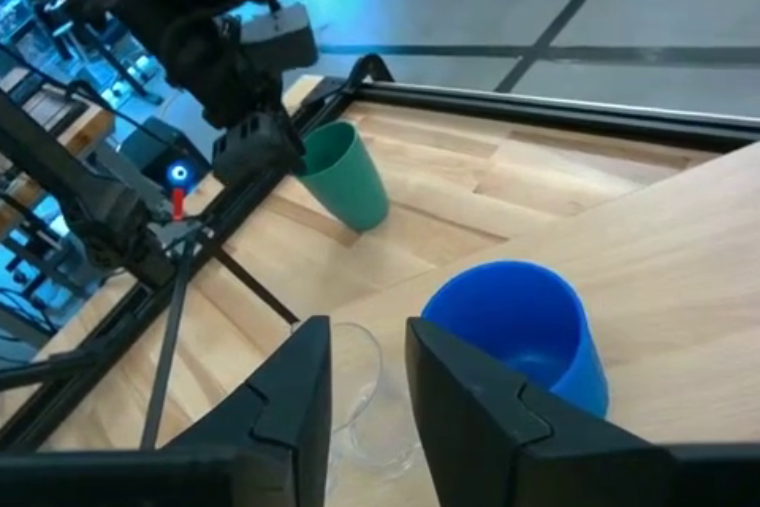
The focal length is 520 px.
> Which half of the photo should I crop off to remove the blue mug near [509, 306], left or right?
right
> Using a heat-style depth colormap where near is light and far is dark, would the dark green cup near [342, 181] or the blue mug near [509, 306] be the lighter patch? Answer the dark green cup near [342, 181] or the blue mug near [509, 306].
the blue mug
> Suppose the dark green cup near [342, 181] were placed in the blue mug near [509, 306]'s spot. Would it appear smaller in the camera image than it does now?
no
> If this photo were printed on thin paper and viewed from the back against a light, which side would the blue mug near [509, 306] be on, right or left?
left
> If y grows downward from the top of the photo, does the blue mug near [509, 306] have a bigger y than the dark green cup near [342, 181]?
yes
